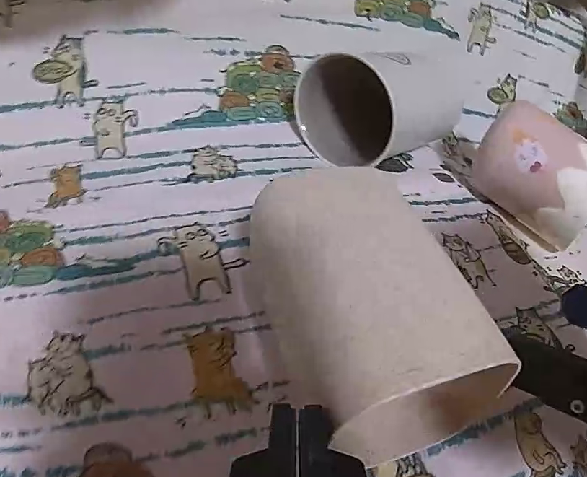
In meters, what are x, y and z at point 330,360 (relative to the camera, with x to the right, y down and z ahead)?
(0.011, 0.034, 0.122)

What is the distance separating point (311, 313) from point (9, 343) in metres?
0.136

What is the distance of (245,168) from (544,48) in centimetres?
35.1

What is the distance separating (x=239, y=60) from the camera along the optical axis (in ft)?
1.029

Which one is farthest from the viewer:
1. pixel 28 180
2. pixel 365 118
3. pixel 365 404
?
pixel 365 118

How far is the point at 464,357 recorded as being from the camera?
113 millimetres

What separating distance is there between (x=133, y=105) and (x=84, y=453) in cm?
23.8

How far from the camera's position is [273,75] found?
0.329 meters

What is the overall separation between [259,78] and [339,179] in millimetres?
187

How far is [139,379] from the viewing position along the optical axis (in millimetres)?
164

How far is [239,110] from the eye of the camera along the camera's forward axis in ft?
1.065

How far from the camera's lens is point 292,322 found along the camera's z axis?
0.141 meters

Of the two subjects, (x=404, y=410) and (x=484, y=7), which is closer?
(x=404, y=410)

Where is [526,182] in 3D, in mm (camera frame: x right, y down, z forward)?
(156, -42, 270)

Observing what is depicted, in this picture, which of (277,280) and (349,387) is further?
(277,280)

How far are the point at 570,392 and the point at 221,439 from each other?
0.125 m

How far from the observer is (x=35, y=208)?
0.742 feet

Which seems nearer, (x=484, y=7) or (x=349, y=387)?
(x=349, y=387)

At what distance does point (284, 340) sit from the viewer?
14.7cm

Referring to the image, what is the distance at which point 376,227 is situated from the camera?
5.99 inches

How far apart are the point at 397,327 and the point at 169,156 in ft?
0.690

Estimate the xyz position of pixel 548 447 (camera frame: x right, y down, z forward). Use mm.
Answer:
(124, 96, 169)

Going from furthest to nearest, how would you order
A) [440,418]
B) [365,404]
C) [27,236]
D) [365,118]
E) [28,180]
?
[365,118]
[28,180]
[27,236]
[440,418]
[365,404]
